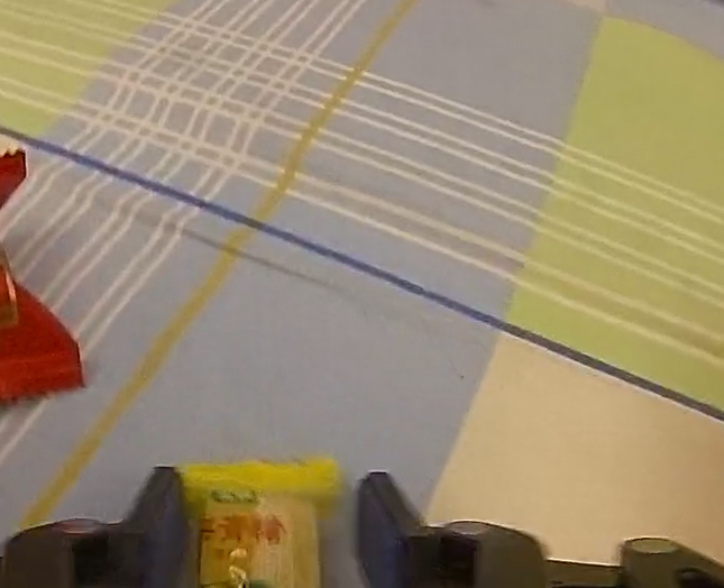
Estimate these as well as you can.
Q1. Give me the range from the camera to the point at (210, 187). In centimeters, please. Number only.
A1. 22.9

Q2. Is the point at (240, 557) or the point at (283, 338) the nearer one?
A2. point at (240, 557)

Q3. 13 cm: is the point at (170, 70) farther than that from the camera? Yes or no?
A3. yes

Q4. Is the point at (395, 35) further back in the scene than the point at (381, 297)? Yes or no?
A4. yes

